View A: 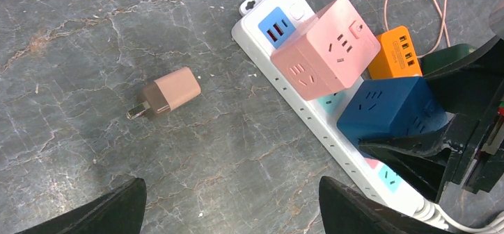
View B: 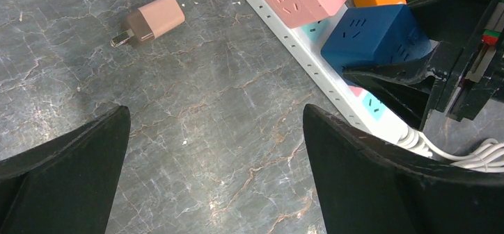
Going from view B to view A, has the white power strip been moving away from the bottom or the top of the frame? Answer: the top
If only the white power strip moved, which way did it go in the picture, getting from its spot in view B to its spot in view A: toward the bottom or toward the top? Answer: toward the bottom
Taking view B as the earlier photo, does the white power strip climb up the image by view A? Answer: no
